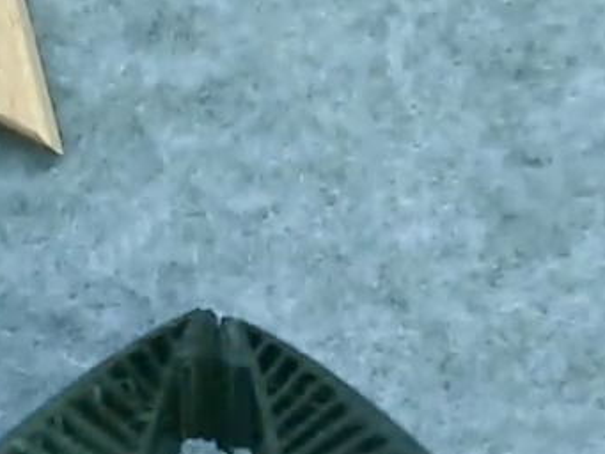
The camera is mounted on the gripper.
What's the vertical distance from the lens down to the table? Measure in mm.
144 millimeters
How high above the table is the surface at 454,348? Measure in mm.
0 millimeters
